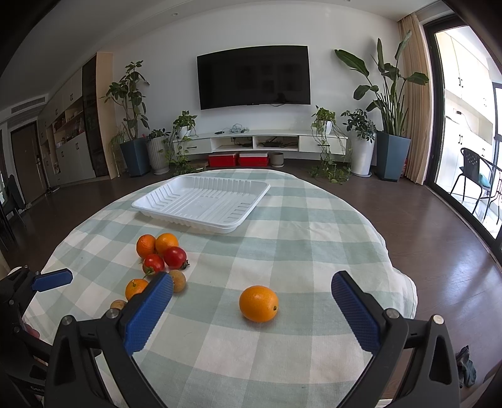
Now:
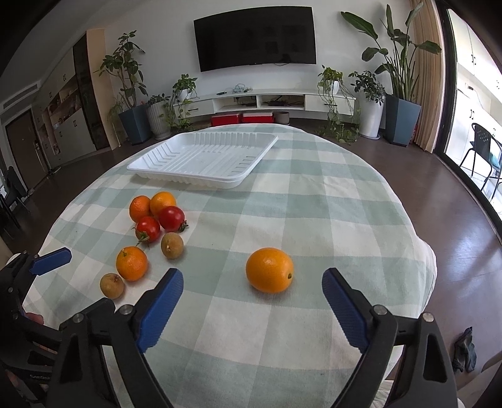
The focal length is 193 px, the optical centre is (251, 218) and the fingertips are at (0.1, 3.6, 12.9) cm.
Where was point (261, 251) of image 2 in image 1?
[252, 288]
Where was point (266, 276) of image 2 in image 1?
[255, 308]
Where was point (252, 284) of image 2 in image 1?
[244, 314]
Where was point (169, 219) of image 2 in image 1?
[173, 258]
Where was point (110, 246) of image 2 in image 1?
[117, 276]
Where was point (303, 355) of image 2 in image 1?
[287, 371]
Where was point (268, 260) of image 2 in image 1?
[257, 295]
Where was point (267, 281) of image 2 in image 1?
[256, 312]
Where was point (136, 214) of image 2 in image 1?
[143, 251]
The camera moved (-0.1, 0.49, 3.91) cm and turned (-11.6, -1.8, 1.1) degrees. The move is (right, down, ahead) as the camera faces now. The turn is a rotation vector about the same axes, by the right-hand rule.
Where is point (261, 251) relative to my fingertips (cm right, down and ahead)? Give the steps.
Same point in image 1: (252, 288)
Lens distortion: small
Without the rotation = (252, 288) rotated by (11.6, 1.8, -1.1) degrees = (259, 246)
Disparity in y = 246 - 251 = -5 px, too small to triangulate
Depth by eye ≈ 15.7 cm
Right of the camera = (x - centre x) · depth / focal length = (261 - 251) · 15.7 / 193 = 0.8 cm
Down from the camera = (y - centre y) · depth / focal length = (251 - 218) · 15.7 / 193 = 2.7 cm
Offset = (right, down, depth) - fingertips = (0.8, 2.7, 15.7) - (0.1, 3.6, 12.9) = (0.7, -0.9, 2.8) cm
If I closed now, would that point be between the fingertips? no
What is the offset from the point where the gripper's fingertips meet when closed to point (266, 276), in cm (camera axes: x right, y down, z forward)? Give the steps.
Same point in image 1: (255, 308)
Lens distortion: too large to triangulate
Depth by eye ≈ 14.4 cm
Right of the camera ≈ 1.1 cm
Down from the camera ≈ 4.5 cm
Offset = (right, down, depth) - fingertips = (1.1, 4.5, 14.4) - (0.1, 3.6, 12.9) = (1.0, 0.9, 1.5) cm
If I closed now, would that point be between the fingertips? maybe
